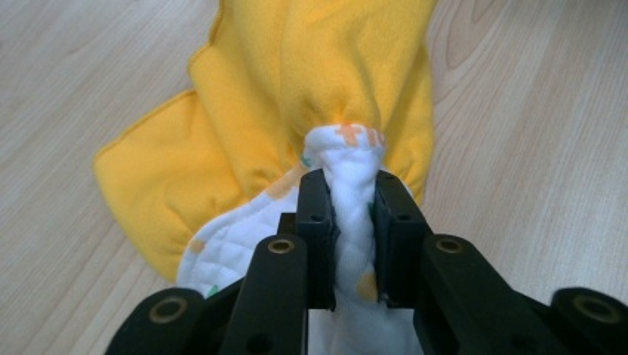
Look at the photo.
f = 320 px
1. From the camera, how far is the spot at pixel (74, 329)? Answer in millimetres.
163 millimetres
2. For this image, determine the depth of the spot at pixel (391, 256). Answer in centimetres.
7.7 centimetres
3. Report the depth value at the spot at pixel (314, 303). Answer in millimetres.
80 millimetres
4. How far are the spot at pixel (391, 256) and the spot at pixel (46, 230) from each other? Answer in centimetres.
19.7 centimetres
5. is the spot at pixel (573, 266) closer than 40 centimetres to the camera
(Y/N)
Y
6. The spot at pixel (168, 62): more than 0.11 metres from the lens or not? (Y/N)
Y
